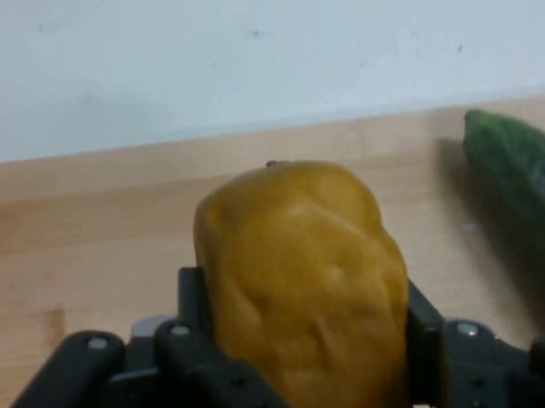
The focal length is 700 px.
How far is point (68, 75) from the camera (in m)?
0.345
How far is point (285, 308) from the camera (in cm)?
14.0
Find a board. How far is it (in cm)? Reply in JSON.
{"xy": [71, 236], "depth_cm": 30.9}
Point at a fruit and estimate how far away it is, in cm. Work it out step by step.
Location: (304, 276)
Opposite edges: (209, 296), (408, 281)
Span in pixels = √((408 - 209)² + (296 - 281)²) = 200 px
True span ≈ 4.2 cm
Distance from the camera = focal length · true span / span in pixels = 700 · 4.2 / 200 = 14.7 cm
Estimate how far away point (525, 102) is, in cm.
33.2
